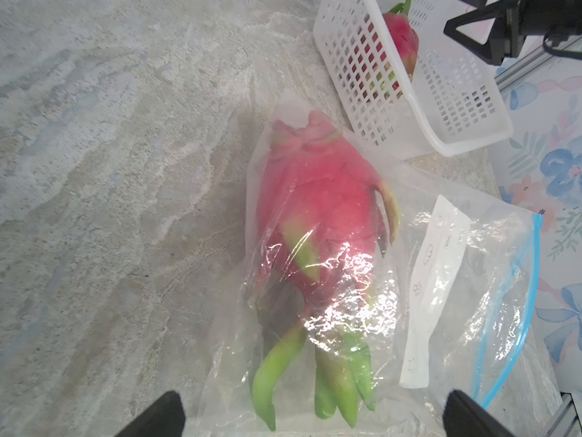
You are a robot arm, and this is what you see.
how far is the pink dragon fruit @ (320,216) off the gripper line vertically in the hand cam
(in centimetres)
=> Move 2.6 centimetres up.
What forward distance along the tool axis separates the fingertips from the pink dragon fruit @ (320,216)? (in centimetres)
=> It's 9.5 centimetres.
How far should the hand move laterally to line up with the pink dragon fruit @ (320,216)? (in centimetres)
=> Around 0.3 centimetres to the right.
